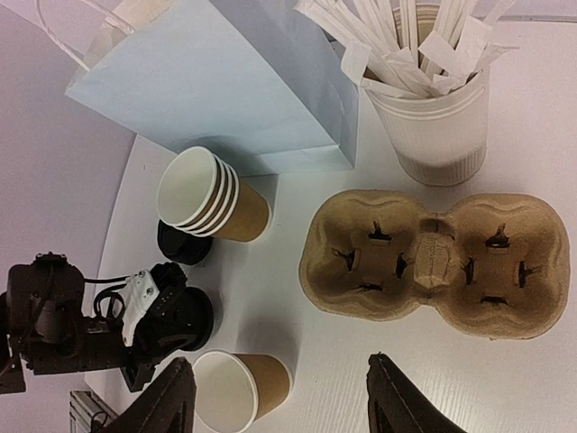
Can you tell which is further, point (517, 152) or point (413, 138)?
point (517, 152)

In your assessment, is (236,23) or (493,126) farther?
(493,126)

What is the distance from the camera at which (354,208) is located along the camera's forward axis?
260 mm

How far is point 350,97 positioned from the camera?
35.6 cm

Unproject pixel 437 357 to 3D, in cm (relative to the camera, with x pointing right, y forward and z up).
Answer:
(15.0, 25.3, -13.6)

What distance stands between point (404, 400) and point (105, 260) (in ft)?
2.242

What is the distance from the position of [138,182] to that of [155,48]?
474mm

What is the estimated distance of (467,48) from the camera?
4.84 inches

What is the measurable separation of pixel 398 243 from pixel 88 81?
1.050 ft

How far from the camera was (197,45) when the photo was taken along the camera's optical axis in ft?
0.613

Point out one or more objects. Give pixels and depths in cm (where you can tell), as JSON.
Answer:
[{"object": "pulp carrier", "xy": [433, 262], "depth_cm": 20.2}, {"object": "lone cup", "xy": [239, 390]}]

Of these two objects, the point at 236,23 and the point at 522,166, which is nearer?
the point at 236,23

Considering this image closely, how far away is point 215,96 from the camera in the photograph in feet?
0.815

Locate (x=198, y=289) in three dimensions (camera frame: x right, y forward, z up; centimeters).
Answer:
(-11.6, 41.2, -10.0)

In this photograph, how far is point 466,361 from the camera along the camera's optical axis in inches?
9.34

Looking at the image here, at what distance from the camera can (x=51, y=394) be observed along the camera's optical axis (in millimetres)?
482

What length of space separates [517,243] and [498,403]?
6.10 inches

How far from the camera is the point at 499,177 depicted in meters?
0.267
